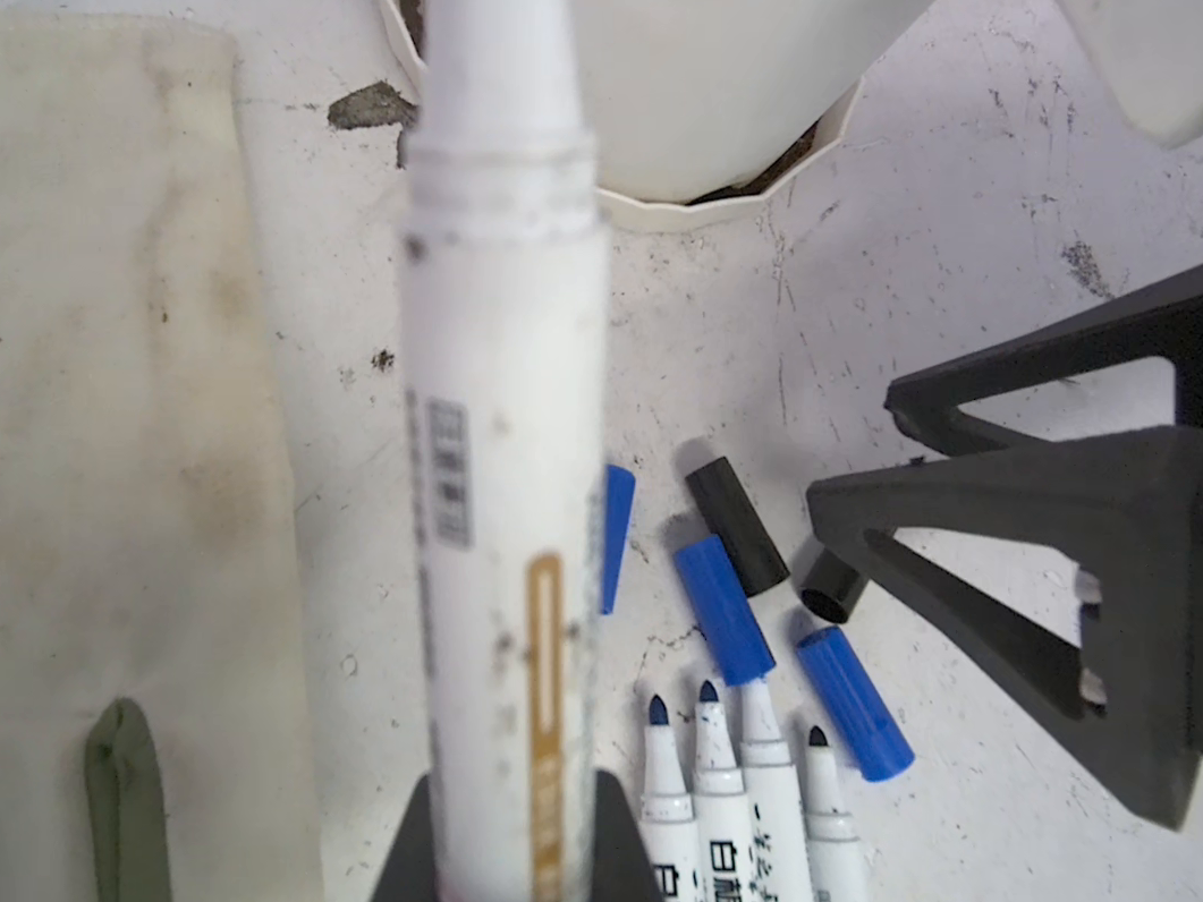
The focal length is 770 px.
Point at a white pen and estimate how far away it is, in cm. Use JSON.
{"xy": [522, 648], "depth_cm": 5.0}
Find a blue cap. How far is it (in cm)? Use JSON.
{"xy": [870, 729], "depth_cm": 19.3}
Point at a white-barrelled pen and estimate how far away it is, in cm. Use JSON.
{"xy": [718, 781], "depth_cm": 17.9}
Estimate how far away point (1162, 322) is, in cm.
15.5
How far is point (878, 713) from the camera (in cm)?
19.4
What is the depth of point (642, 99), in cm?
18.5
